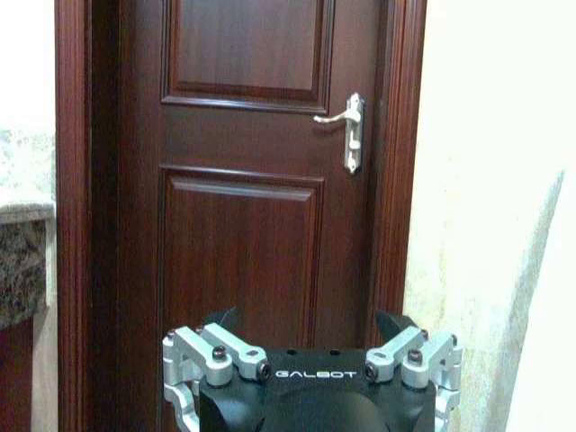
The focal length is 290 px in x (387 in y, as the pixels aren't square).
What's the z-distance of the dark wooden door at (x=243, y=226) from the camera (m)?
About 0.757 m from the camera.

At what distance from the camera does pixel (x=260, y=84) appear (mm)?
The camera is 733 mm from pixel (x=260, y=84).

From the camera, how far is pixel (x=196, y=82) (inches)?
That's 29.2 in.

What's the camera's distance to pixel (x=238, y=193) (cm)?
About 75.3 cm from the camera.

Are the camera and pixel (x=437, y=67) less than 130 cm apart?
yep

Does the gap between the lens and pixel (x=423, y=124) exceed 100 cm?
nope

